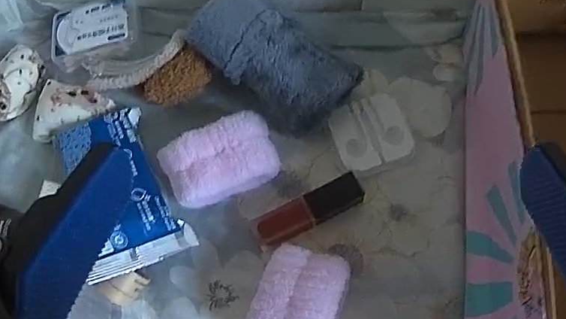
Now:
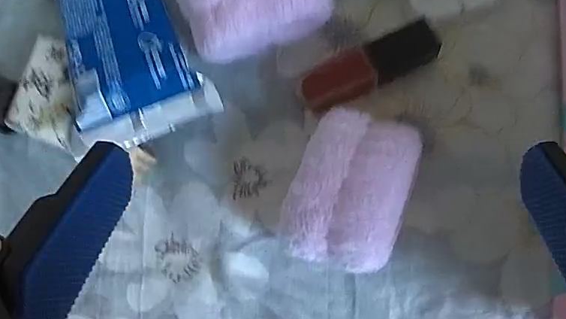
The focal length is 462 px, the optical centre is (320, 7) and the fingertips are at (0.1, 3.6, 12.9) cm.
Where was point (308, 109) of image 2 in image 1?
[263, 244]
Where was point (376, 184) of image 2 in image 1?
[314, 300]
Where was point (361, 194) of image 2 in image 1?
[303, 308]
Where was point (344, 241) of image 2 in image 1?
out of view
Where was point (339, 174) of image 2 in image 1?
[287, 293]
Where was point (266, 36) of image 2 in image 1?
[229, 189]
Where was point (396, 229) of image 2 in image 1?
out of view
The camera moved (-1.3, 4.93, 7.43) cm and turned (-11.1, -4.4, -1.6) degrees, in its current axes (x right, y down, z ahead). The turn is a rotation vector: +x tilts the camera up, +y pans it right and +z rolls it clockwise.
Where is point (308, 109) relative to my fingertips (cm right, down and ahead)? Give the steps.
Same point in image 1: (263, 244)
Lens distortion: too large to triangulate
Estimated depth ~ 23.8 cm
Right of the camera = (x - centre x) * depth / focal length = (308 - 320) * 23.8 / 462 = -0.6 cm
Down from the camera = (y - centre y) * depth / focal length = (109 - 7) * 23.8 / 462 = 5.3 cm
From the fingertips = (right, down, depth) - fingertips = (-0.6, 5.3, 23.8) - (0.1, 3.6, 12.9) = (-0.7, 1.7, 10.9) cm
Between the fingers? no
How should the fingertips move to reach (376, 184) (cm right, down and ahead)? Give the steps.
Same point in image 1: (314, 300)
Lens distortion: too large to triangulate
Estimated depth ~ 19.0 cm
Right of the camera ~ 2.5 cm
Down from the camera ~ 7.7 cm
From the fingertips = (right, down, depth) - fingertips = (2.5, 7.7, 19.0) - (0.1, 3.6, 12.9) = (2.4, 4.1, 6.1) cm
Between the fingers? no
